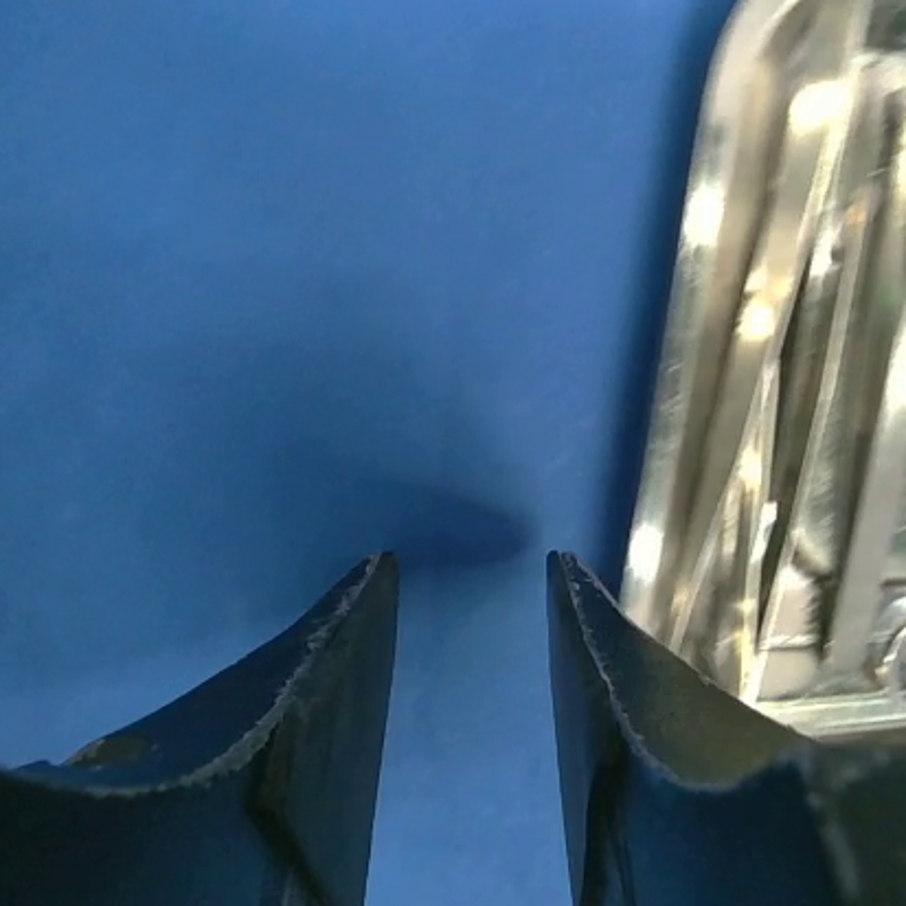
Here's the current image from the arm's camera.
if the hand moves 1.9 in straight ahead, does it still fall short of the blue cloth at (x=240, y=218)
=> no
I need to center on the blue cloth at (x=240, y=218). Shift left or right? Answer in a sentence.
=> Relative to my fingers, the blue cloth at (x=240, y=218) is on my left.
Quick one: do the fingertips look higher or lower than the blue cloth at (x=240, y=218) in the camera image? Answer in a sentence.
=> The fingertips are lower in the camera image.
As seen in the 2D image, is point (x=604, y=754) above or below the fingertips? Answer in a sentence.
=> In the 2D image, point (x=604, y=754) is below the fingertips.
